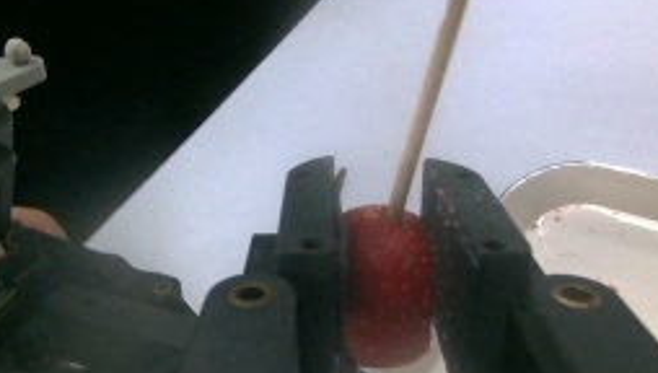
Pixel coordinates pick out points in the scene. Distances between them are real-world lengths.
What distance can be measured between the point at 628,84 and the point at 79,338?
24.8 centimetres

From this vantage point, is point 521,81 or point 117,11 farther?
point 117,11

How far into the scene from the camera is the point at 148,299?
0.151m

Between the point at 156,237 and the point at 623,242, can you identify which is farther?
the point at 156,237

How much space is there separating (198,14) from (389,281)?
101.2cm

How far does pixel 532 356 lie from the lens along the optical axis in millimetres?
67

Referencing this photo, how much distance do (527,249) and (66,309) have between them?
117mm

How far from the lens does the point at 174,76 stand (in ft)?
3.381

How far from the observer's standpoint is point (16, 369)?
0.135 meters

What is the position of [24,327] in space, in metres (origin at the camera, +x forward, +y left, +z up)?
(0.140, 0.076, -0.035)

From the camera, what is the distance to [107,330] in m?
0.140

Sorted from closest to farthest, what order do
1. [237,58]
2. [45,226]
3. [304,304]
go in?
1. [304,304]
2. [45,226]
3. [237,58]

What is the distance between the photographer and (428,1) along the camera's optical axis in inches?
16.21

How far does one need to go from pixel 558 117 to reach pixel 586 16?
77 mm

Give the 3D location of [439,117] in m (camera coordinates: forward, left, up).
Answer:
(0.318, -0.062, 0.039)

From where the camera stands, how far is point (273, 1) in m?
1.051

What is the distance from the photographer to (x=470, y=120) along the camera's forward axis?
0.994 feet

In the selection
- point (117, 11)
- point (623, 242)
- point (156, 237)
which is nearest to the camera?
point (623, 242)

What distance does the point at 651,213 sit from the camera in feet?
0.673

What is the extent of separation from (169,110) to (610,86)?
894mm

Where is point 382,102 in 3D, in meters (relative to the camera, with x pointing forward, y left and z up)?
(0.360, -0.034, 0.054)

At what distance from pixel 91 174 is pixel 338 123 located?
783 millimetres

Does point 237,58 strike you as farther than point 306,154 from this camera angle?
Yes
